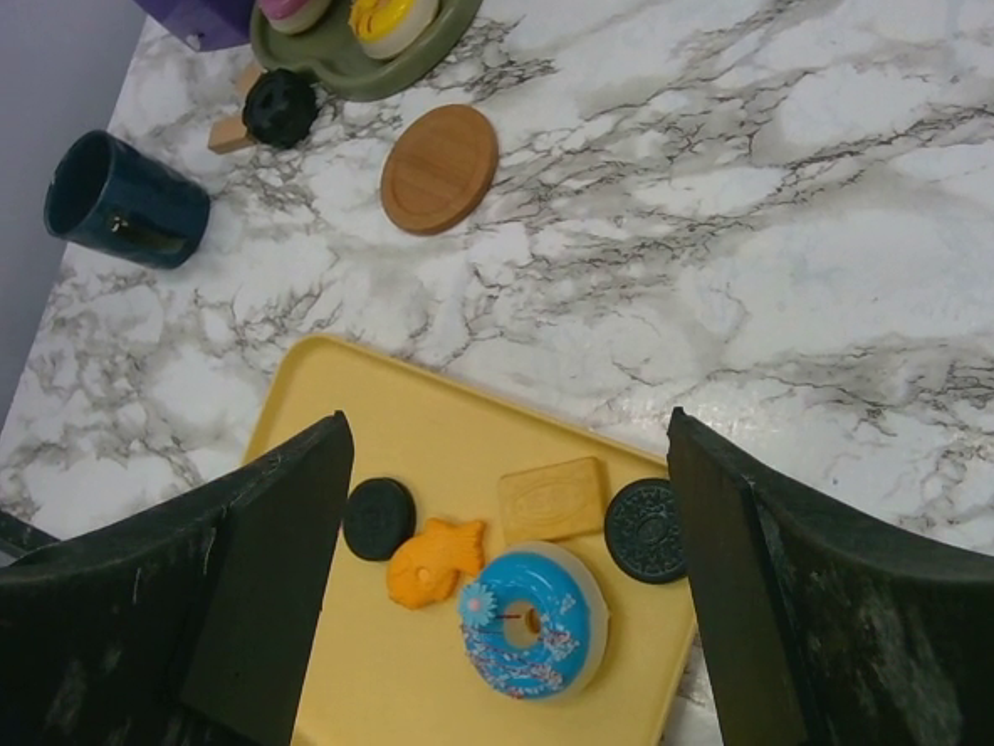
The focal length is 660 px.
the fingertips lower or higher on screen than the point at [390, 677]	higher
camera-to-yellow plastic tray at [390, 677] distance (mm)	349
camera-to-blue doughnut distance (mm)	281
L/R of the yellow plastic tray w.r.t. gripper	left
